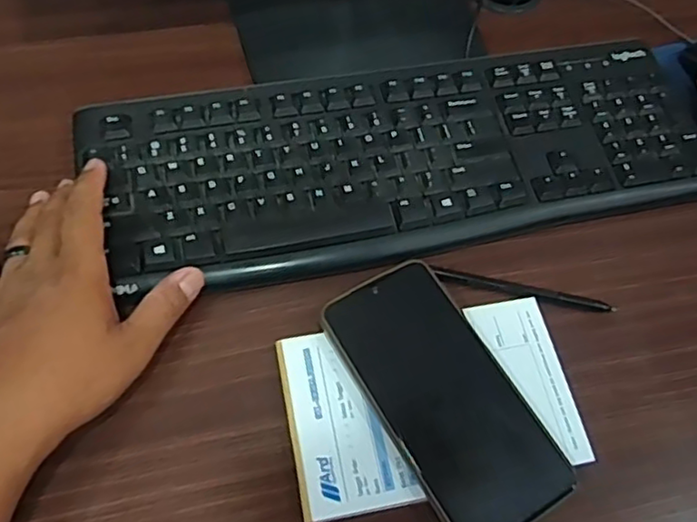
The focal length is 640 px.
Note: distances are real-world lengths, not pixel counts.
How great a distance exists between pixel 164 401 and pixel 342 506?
119 mm

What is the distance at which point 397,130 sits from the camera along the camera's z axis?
0.453m

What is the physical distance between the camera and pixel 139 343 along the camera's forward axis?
14.04 inches

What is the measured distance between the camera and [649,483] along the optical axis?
366mm

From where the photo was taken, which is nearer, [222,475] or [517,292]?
[222,475]

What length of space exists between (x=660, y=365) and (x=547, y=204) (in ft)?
0.421

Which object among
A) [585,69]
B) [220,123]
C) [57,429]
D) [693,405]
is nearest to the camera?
[57,429]

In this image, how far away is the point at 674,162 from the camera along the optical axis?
45.5 cm

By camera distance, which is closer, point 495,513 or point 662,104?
point 495,513

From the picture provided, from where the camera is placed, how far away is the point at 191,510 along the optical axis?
345mm

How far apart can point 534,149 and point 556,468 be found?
8.75 inches

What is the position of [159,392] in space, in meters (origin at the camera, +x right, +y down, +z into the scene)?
(-0.110, 0.077, 0.376)

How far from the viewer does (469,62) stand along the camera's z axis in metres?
0.489

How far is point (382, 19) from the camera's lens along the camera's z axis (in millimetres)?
525

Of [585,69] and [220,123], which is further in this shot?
[585,69]

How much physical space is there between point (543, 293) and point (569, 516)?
0.135 metres

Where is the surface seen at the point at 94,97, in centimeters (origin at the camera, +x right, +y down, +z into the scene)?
(-18.2, -11.8, 47.3)

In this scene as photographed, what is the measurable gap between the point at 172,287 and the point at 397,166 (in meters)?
0.169

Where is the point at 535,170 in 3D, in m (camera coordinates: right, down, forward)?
(0.132, -0.063, 0.446)

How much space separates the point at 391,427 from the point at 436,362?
0.047 metres

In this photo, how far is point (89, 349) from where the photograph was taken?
13.27 inches

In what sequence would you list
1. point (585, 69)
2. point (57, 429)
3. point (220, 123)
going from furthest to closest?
point (585, 69) → point (220, 123) → point (57, 429)

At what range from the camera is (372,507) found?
0.344 meters
